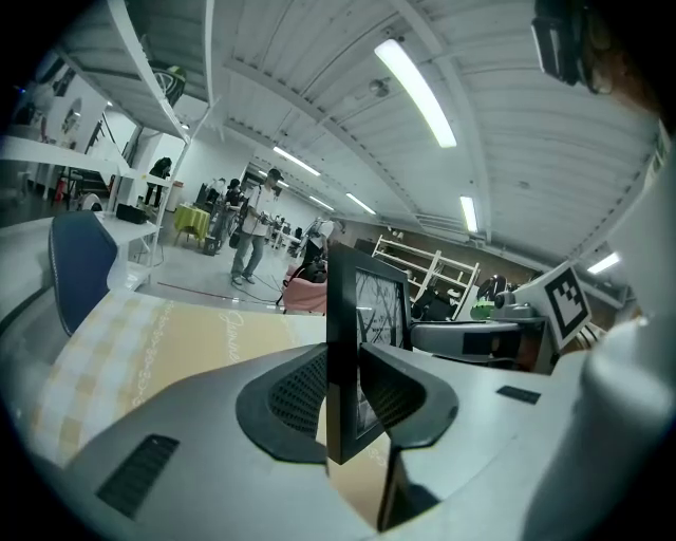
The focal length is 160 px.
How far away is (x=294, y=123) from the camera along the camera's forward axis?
2.376m

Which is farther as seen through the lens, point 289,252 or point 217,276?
point 289,252

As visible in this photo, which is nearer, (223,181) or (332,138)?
(332,138)

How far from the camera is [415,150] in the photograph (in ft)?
6.649

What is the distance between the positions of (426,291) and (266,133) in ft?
17.719

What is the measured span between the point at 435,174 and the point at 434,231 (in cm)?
222.8

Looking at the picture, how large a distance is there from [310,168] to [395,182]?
2006 mm

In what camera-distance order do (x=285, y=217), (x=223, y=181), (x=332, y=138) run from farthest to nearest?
(x=285, y=217), (x=223, y=181), (x=332, y=138)

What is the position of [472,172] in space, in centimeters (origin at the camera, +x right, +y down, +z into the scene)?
(196.1, -144.0, 177.1)

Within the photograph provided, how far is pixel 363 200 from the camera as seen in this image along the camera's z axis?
478.7 cm

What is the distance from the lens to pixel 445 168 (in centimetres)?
205.5

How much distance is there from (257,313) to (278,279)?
9.384 ft

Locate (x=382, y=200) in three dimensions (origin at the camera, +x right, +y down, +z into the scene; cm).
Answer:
(123.1, -205.0, 447.4)

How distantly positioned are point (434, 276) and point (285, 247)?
442.5 cm

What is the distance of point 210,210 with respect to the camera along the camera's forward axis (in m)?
3.512

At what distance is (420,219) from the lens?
13.381ft

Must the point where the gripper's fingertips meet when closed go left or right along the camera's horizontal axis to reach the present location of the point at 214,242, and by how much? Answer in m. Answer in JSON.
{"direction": "left", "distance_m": 2.454}

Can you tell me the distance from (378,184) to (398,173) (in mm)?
842

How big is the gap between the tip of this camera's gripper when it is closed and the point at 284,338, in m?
0.343

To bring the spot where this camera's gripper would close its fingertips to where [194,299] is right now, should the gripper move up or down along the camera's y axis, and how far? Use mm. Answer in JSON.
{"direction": "down", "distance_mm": 289}

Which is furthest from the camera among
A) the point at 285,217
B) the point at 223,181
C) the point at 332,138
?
the point at 285,217

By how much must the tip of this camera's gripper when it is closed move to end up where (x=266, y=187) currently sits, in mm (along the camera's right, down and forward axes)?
(-1102, -1240, 1948)

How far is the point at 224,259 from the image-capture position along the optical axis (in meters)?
2.760

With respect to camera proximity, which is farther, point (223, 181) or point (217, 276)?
point (223, 181)

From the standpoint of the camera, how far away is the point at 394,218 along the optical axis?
485.1 cm

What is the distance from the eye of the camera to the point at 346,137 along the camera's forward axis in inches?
90.10

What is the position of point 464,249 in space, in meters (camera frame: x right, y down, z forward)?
(3.332, -0.511, 3.705)
